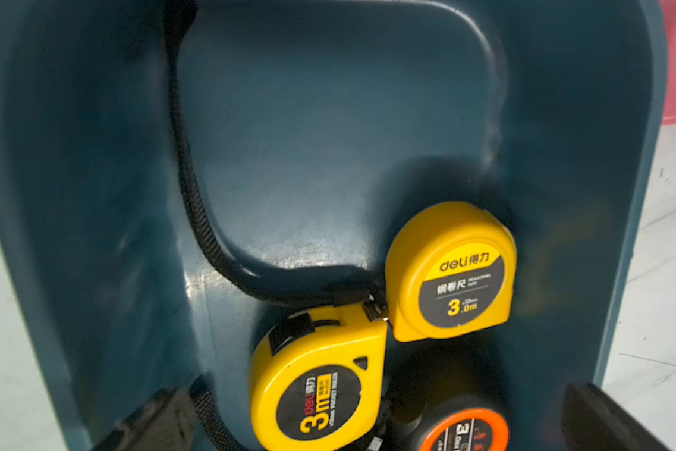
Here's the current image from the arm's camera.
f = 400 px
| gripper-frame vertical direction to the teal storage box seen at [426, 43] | up |
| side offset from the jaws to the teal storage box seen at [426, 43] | 0.026 m to the right |
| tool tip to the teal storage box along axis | 0.095 m |
